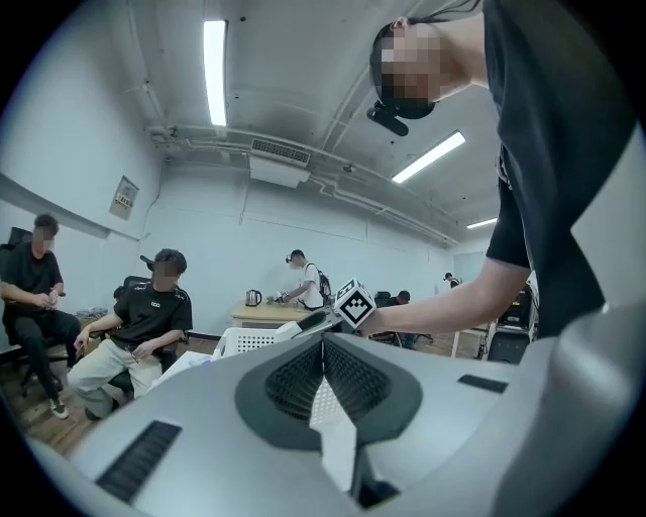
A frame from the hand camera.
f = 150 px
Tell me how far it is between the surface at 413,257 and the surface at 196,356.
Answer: 474.4 cm.
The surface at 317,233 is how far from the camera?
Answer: 302.8 cm.
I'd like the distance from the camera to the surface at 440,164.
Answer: 245.2 cm.
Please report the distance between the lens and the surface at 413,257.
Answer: 398.6 cm.
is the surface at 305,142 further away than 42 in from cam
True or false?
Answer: True.
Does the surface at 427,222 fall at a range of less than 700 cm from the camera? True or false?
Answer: True.
